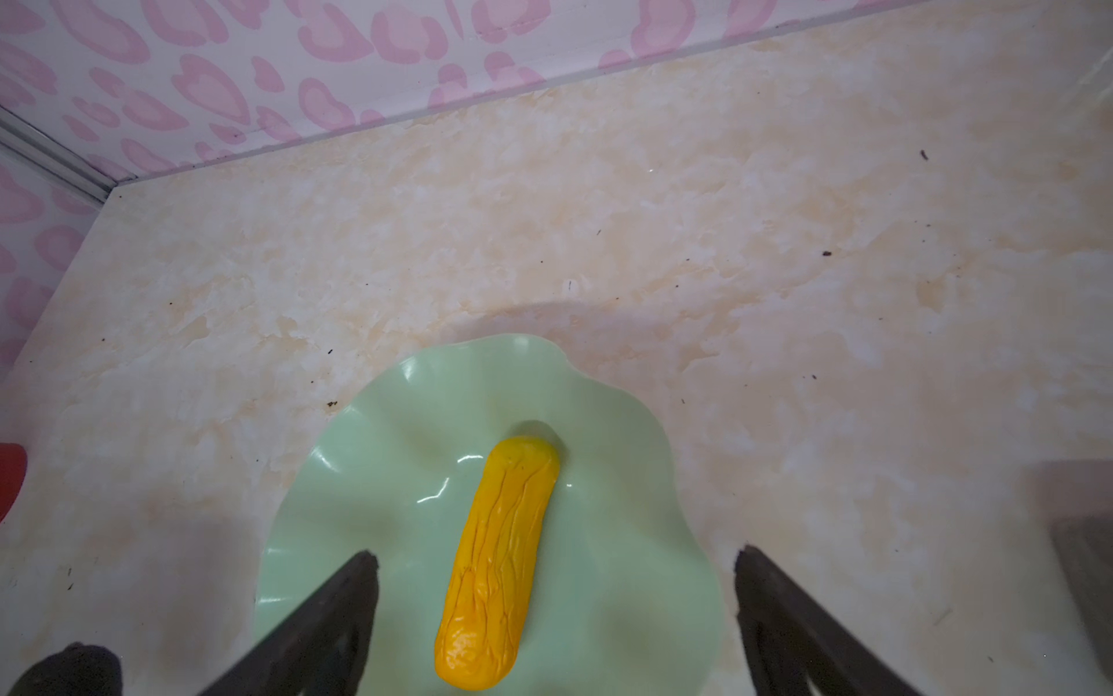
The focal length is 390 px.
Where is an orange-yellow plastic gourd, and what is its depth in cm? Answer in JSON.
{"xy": [496, 554], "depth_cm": 19.5}
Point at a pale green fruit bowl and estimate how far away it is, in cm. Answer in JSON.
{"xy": [624, 624], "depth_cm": 17.7}
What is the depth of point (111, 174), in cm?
55.8
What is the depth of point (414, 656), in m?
0.222
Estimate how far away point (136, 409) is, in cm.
36.3
